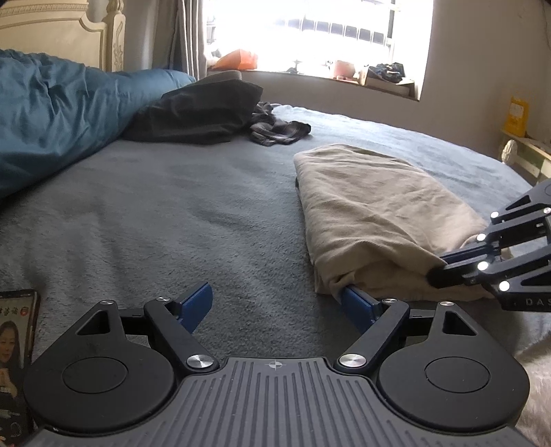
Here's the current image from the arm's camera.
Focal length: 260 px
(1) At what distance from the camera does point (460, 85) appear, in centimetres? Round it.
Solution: Roughly 118 centimetres.
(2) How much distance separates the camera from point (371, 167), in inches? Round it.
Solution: Roughly 12 inches.
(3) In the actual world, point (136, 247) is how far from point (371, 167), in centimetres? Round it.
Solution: Roughly 28 centimetres.
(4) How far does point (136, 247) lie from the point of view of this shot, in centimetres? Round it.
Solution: Roughly 21 centimetres.
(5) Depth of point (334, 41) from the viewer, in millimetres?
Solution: Roughly 1770 millimetres.
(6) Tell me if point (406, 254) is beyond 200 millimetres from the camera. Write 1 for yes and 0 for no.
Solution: 0
